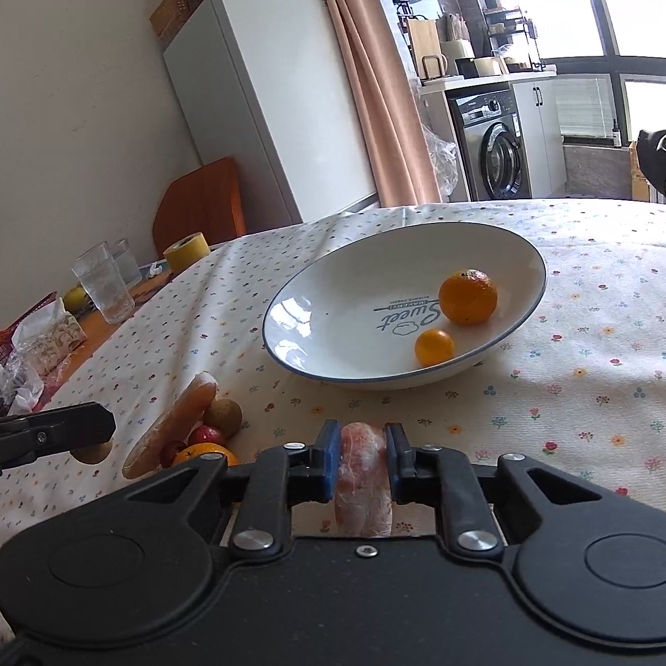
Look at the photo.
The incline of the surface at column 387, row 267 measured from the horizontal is 36 degrees.
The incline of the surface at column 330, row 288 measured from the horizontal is 41 degrees.
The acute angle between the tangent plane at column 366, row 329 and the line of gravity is 88 degrees.
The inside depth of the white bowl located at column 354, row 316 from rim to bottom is 0.03 metres.
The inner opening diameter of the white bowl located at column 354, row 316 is 0.20 metres.
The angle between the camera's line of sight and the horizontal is 31 degrees.
